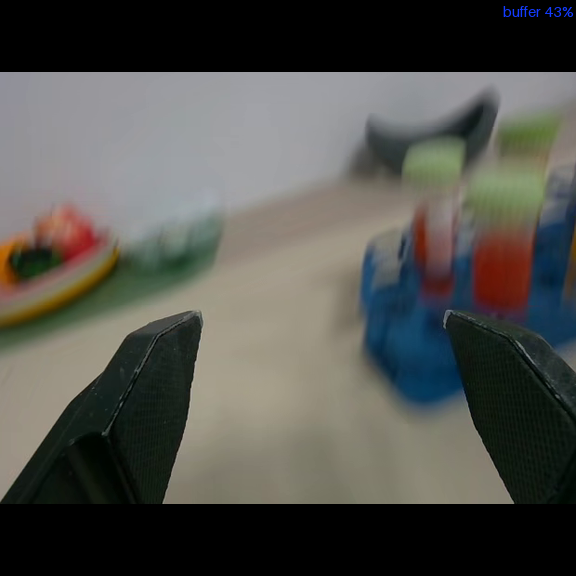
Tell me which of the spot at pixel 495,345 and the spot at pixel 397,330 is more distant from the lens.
the spot at pixel 397,330

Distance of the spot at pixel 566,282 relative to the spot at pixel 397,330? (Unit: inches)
about 3.8 inches

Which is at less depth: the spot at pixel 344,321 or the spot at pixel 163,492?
the spot at pixel 163,492

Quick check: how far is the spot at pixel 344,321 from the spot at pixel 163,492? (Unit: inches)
about 8.9 inches

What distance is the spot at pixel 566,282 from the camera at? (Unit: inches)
about 7.9 inches

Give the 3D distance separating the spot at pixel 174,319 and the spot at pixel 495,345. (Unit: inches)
about 2.9 inches

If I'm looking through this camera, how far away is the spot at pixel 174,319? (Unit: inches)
about 3.5 inches

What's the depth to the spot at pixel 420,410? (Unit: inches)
about 8.1 inches

